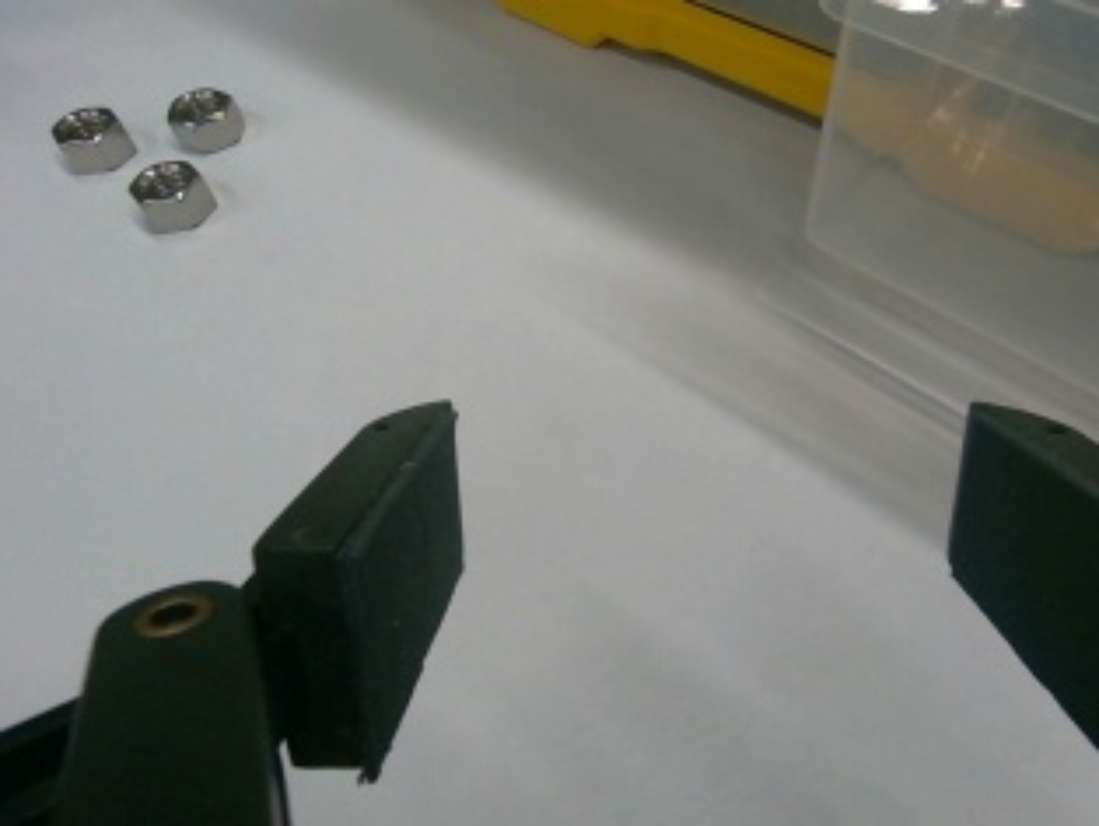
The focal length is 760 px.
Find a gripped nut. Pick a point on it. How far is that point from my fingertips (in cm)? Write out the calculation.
Where the fingertips would meet: at (695, 463), depth ≈ 11.2 cm
Gripped nut: at (208, 117), depth ≈ 26.1 cm
Forward = object depth − fingertip depth = 26.1 − 11.2 = 14.9 cm
Right of the fingertips ≈ -15.6 cm
Down from the fingertips ≈ -11.1 cm
Total distance = √(forward² + right² + down²) = √(14.9² + (-15.6)² + (-11.1)²) = 24.3 cm
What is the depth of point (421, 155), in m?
0.27
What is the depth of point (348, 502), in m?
0.07
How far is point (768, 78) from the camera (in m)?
0.26
